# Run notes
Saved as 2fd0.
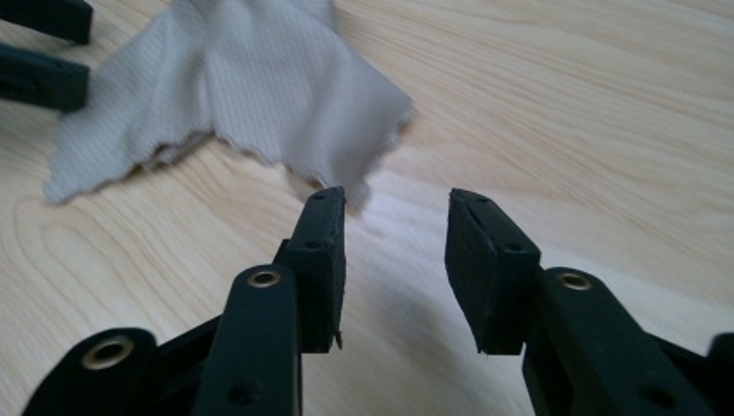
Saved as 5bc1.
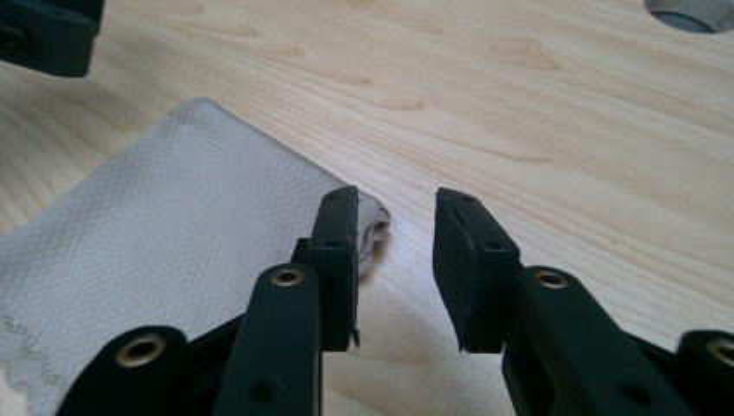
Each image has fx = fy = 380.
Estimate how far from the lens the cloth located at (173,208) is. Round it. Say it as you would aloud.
seventeen centimetres
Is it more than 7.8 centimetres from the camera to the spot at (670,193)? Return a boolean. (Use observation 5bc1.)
true
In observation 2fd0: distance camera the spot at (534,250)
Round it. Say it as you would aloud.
seven centimetres
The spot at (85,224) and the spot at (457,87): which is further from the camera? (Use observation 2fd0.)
the spot at (457,87)
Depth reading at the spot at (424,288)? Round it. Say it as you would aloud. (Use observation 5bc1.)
fourteen centimetres
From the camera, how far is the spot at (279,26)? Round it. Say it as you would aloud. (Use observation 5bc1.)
twenty-three centimetres
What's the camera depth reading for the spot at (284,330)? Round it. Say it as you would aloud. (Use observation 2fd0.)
six centimetres
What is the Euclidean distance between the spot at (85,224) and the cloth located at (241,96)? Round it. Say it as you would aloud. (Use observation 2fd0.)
eight centimetres
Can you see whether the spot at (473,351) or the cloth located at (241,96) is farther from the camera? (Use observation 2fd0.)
the cloth located at (241,96)
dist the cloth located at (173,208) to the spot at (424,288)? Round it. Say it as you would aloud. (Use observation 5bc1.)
eleven centimetres
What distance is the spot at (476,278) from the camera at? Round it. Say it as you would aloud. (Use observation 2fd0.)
eight centimetres
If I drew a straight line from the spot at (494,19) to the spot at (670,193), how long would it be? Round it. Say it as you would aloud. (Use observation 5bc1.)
thirteen centimetres
